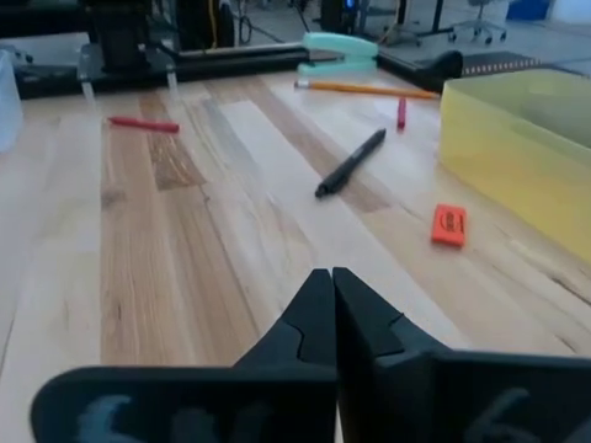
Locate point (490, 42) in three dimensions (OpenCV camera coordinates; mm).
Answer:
(1982, -1824, 4109)

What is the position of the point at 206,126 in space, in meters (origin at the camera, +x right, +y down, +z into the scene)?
(-0.097, -0.103, 0.428)

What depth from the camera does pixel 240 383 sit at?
33 millimetres

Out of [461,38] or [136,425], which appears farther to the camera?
[461,38]

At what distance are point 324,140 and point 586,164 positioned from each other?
223mm

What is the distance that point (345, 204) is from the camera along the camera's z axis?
1.011ft

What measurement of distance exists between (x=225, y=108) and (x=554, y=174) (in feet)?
1.122

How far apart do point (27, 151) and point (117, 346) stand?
10.75 inches

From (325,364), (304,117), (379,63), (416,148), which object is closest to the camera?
(325,364)

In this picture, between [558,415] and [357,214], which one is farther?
[357,214]

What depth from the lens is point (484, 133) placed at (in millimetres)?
304

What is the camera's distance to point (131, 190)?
0.320 m

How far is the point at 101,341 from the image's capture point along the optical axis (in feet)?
0.659

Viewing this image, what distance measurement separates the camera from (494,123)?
29.2 cm

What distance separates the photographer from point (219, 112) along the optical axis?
0.463m

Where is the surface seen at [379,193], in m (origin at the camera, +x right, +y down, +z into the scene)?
(0.067, -0.022, 0.322)

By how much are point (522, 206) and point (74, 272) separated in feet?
1.008

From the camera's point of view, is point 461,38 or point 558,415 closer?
point 558,415

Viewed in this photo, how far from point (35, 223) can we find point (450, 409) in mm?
315

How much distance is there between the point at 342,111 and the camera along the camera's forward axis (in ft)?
1.542

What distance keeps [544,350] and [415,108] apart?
0.340m

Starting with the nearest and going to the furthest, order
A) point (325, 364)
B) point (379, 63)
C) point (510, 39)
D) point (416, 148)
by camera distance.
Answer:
point (325, 364), point (416, 148), point (379, 63), point (510, 39)

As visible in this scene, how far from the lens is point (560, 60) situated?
3.534m
